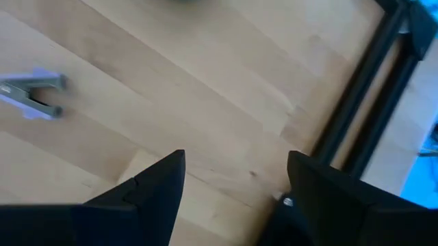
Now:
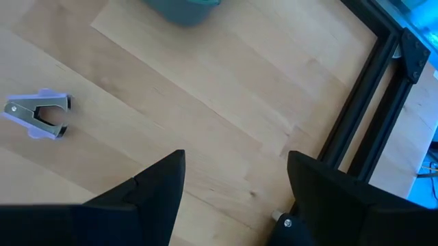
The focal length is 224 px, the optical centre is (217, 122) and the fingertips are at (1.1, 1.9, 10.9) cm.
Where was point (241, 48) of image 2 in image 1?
[241, 25]
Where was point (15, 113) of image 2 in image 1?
[9, 94]
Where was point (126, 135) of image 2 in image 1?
[123, 116]
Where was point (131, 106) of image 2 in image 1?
[128, 87]
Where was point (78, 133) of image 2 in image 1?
[73, 113]
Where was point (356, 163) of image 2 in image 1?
[359, 142]
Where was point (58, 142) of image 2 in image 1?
[54, 123]
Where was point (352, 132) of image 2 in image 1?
[354, 110]
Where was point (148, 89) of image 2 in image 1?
[145, 69]
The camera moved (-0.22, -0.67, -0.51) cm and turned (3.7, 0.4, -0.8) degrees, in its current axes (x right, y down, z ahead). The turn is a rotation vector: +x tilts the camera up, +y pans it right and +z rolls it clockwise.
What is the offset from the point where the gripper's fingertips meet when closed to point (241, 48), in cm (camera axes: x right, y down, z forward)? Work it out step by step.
Match in image 1: (241, 25)
Lens distortion: small
Corrected for the turn = (241, 25) rotated by (-3.7, -0.4, 0.8) degrees = (240, 42)
Shift in y = 42 − 48 = -6 px, too small to triangulate
Estimated depth ≈ 27.4 cm
Right of the camera = (x − centre x) × depth / focal length = (241 − 217) × 27.4 / 224 = 2.9 cm
Down from the camera = (y − centre y) × depth / focal length = (48 − 122) × 27.4 / 224 = -9.1 cm
From the fingertips = (right, down, depth) − fingertips = (2.9, -9.1, 27.4) − (1.1, 1.9, 10.9) = (1.8, -11.0, 16.5) cm
Is that point where the fingertips would close? no
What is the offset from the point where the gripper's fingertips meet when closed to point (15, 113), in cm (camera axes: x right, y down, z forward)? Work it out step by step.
Match in image 1: (9, 94)
Lens distortion: small
Corrected for the turn = (9, 94) rotated by (-3.7, -0.4, 0.8) degrees = (8, 106)
Shift in x = 8 − 15 = -7 px, too small to triangulate
Estimated depth ≈ 19.7 cm
Right of the camera ≈ -18.1 cm
Down from the camera ≈ -0.7 cm
From the fingertips = (right, down, depth) − fingertips = (-18.1, -0.7, 19.7) − (1.1, 1.9, 10.9) = (-19.2, -2.6, 8.8) cm
Is that point where the fingertips would close? no
